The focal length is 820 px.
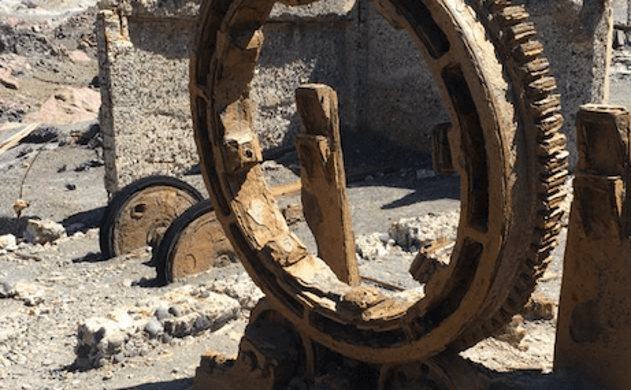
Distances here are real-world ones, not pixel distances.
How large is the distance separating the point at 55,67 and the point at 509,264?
21.5 metres

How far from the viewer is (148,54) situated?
10362 mm

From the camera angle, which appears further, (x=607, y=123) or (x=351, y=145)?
(x=351, y=145)

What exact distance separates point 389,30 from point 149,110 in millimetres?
3735

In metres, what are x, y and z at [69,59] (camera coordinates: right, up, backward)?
(-7.22, 3.98, -24.17)

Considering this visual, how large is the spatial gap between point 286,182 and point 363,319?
286 inches

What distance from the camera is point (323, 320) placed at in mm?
4517

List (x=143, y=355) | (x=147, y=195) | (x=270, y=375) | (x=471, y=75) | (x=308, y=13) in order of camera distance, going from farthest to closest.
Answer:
1. (x=308, y=13)
2. (x=147, y=195)
3. (x=143, y=355)
4. (x=270, y=375)
5. (x=471, y=75)

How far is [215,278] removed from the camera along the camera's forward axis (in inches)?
311

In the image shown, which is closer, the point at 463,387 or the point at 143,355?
the point at 463,387

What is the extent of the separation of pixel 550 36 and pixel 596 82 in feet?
2.54

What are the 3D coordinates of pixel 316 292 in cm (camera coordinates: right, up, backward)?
(1, -54, -460)

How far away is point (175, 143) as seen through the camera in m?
10.8

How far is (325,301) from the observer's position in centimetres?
452

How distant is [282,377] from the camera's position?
468 cm

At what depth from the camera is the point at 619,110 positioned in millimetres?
3881

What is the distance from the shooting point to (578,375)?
13.7 feet

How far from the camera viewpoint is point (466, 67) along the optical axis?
3412 millimetres

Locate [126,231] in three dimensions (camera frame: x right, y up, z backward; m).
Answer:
(-2.01, -0.39, -8.86)

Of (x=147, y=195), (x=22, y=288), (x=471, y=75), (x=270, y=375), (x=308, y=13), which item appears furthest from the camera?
(x=308, y=13)

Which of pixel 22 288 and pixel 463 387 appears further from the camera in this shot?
pixel 22 288

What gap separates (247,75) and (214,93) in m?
0.23

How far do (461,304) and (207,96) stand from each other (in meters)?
2.12
